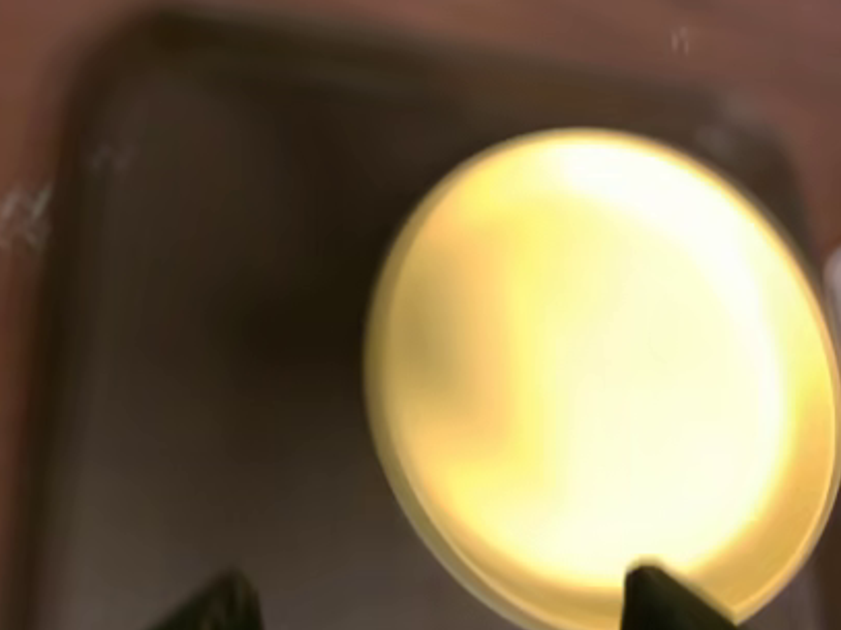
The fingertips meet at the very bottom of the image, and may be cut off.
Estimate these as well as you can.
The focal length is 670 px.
### How much space is there between your fingertips and the plate located at x=610, y=364?
[A] 18 cm [B] 37 cm [C] 78 cm
A

